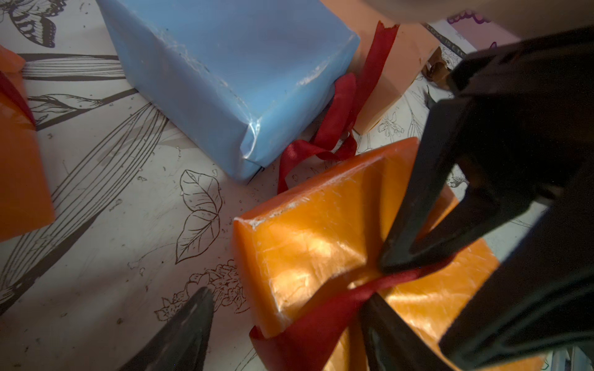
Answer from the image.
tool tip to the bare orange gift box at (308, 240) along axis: 0.012 metres
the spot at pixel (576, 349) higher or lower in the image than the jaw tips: lower
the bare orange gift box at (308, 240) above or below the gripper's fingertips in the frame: above
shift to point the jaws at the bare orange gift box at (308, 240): right by 0.010 metres, then up by 0.023 metres
